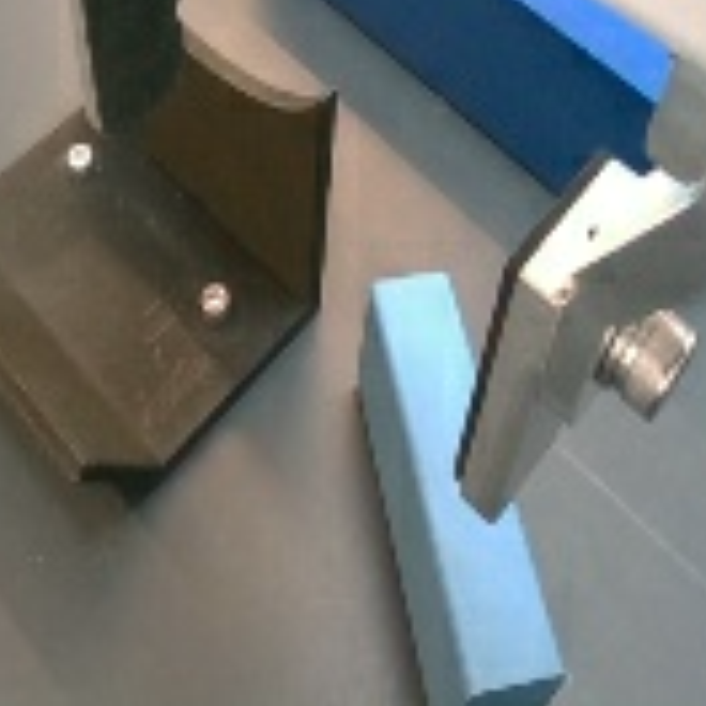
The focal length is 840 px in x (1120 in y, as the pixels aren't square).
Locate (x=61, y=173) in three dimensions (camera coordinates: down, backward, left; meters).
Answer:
(-0.052, -0.313, 0.112)

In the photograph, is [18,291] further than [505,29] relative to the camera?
No

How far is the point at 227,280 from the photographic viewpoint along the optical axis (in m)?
0.297

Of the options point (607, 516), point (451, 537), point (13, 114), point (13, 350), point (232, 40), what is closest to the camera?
point (451, 537)

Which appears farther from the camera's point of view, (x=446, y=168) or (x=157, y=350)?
(x=446, y=168)

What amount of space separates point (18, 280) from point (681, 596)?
0.767 ft

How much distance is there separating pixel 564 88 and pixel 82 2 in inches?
8.13

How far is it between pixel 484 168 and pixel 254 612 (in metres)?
0.171

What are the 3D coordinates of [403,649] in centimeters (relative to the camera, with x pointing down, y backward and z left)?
(6.6, -24.8, -1.5)

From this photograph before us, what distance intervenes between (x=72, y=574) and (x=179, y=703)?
0.046m

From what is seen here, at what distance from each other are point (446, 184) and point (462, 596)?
6.24 inches

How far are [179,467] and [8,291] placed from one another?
0.077m

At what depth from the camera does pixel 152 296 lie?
0.290m

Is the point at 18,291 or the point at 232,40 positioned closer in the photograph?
the point at 18,291

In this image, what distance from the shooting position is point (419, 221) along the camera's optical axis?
329 mm

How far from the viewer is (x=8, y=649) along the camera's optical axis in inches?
9.18

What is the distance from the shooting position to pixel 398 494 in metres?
0.247

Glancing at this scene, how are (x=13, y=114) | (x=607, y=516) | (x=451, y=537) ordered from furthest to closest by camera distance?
(x=13, y=114) → (x=607, y=516) → (x=451, y=537)

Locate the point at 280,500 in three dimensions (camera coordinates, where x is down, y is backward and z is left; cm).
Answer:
(3.6, -26.6, 2.4)

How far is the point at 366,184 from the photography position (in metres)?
0.336

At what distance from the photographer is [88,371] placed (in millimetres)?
273

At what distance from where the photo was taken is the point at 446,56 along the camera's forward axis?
13.83 inches

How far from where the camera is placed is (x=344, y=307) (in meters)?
0.306
